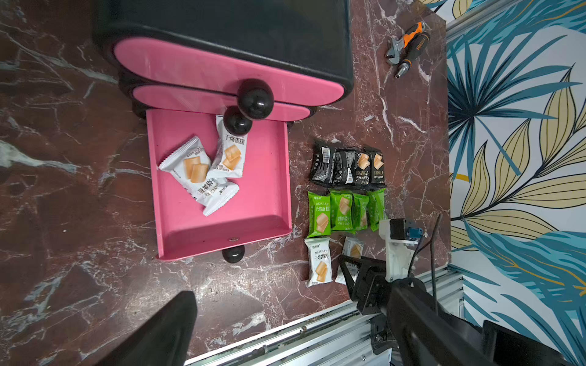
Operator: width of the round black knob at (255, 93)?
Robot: 29 millimeters
